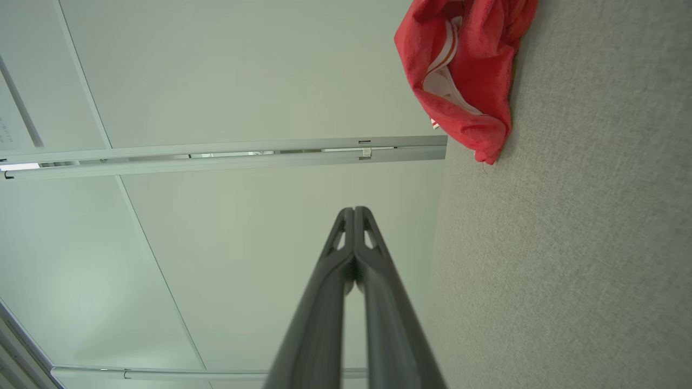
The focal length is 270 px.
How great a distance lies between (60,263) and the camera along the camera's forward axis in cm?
84.0

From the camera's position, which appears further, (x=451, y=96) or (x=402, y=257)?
(x=402, y=257)

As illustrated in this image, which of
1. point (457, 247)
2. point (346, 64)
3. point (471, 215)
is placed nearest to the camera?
point (471, 215)

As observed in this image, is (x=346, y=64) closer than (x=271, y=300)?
Yes

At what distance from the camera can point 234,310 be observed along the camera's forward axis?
94.9 cm

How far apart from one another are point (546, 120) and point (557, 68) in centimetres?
3.2

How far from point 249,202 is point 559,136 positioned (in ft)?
2.49

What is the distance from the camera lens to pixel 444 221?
0.38 m

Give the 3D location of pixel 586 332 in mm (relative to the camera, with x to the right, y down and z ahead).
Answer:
(150, 87, 158)

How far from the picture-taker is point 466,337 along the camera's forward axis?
1.096 feet

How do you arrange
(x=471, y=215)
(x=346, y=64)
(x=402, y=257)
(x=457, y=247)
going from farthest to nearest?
(x=402, y=257) → (x=346, y=64) → (x=457, y=247) → (x=471, y=215)

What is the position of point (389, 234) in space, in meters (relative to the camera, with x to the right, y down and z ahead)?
(0.142, 0.136, 0.845)

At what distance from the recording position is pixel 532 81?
0.18 metres

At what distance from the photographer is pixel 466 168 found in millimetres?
297

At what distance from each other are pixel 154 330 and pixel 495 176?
1237mm

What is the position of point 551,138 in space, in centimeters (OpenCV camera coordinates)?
(13.5, -3.5, 17.1)

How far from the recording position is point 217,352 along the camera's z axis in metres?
1.03

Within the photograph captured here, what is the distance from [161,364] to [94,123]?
0.96 meters

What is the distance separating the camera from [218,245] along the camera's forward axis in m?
0.84

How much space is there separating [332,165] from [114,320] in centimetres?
100.2

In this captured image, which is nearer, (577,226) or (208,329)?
(577,226)

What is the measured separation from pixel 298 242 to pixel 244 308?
0.35 metres

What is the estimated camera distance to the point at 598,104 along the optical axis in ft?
0.45
